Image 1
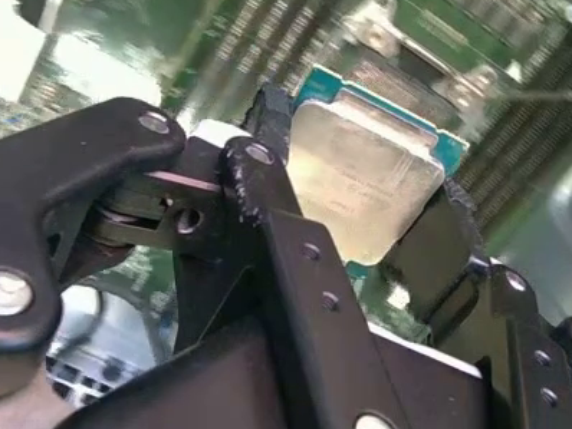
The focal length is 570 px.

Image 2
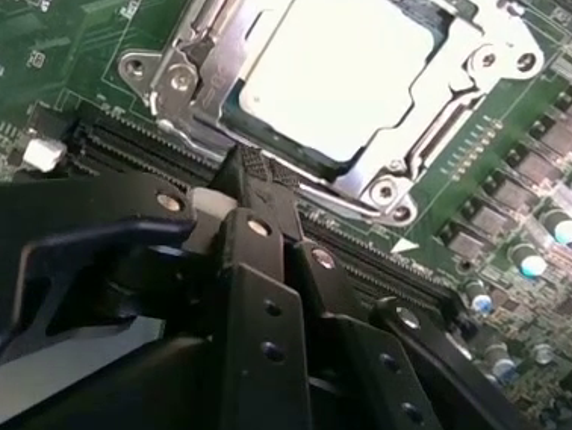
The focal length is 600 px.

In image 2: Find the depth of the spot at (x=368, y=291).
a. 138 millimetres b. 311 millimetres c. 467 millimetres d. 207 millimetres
d
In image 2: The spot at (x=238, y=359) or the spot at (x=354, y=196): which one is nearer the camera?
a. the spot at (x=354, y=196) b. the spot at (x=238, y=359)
b
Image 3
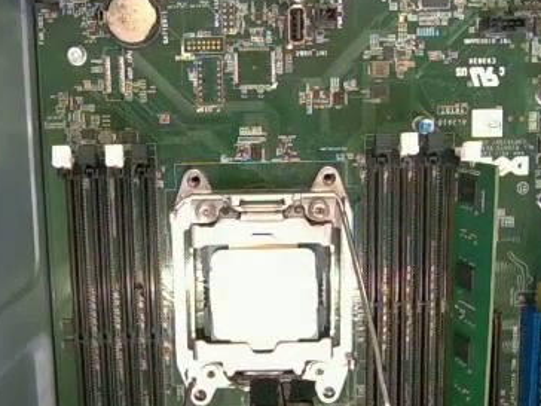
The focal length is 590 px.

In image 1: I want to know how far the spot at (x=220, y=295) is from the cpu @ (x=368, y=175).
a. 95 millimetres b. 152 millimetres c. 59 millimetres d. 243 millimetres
c
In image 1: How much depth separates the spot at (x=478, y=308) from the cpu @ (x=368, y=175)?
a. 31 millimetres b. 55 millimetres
a
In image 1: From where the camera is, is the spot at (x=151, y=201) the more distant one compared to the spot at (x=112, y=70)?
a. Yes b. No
b
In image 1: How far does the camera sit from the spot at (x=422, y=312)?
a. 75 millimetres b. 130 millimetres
b
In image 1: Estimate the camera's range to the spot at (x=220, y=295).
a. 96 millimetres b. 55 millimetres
a
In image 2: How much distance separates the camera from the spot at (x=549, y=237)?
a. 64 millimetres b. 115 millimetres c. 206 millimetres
c
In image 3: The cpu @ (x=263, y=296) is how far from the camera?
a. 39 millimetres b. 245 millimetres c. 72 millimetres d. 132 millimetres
b
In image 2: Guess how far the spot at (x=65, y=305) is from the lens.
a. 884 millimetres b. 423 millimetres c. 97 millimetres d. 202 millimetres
c
